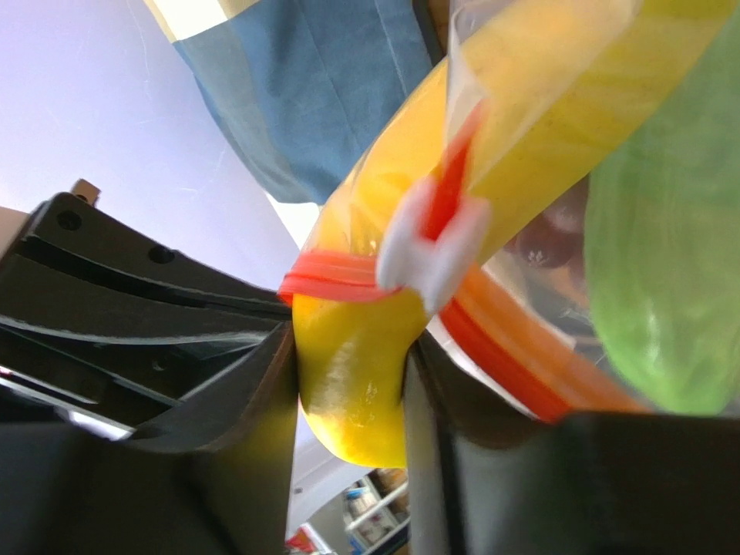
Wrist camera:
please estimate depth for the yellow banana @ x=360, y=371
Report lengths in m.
0.120 m
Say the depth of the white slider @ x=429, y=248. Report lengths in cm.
10.7 cm
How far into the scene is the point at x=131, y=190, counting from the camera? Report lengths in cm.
61.8 cm
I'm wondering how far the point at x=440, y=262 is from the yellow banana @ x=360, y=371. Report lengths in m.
0.034 m
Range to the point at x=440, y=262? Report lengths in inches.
4.2 in
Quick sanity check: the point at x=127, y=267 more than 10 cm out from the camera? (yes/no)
yes
